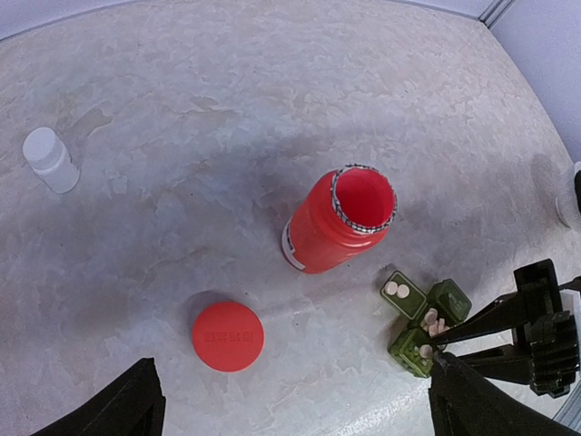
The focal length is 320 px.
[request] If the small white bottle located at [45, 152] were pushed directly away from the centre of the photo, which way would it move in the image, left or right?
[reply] left
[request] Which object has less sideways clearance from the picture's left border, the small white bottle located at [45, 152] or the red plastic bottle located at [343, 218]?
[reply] the small white bottle
